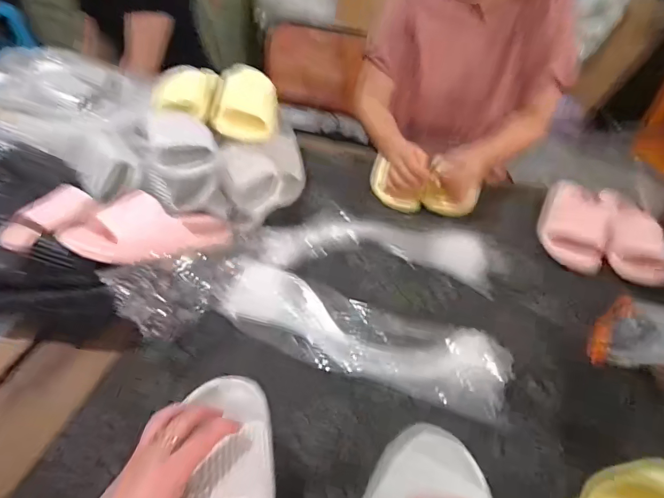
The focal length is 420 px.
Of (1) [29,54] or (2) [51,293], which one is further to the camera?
(1) [29,54]

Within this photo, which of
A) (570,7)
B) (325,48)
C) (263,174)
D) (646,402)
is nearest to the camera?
(646,402)

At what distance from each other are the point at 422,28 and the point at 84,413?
3.185ft

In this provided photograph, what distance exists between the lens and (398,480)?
1.298 feet

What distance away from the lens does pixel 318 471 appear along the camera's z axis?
1.617ft

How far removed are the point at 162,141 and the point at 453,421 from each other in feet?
1.930

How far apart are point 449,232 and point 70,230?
0.631m

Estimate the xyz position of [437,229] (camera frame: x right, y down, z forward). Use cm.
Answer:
(20.7, -3.8, 82.4)

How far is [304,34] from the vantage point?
207.9 centimetres

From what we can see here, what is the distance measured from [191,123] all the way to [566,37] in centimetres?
80.0

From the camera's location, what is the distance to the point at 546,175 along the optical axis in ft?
7.368

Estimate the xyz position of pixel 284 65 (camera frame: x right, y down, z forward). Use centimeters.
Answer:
(-23.8, -91.9, 212.2)

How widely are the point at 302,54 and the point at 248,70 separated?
1.368m

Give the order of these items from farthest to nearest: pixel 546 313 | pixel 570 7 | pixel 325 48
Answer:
pixel 325 48 > pixel 570 7 > pixel 546 313

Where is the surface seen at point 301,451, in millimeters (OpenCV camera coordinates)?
(-36, 242, 505)

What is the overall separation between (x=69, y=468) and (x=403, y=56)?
1.002m

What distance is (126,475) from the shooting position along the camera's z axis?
36.0 centimetres

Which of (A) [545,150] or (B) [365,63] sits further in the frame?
(A) [545,150]

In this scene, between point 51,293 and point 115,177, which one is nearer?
point 51,293

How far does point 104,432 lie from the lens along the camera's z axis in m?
0.512

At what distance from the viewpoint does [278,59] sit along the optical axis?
6.929 feet

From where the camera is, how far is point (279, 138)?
33.63 inches

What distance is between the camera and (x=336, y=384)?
57.6 cm
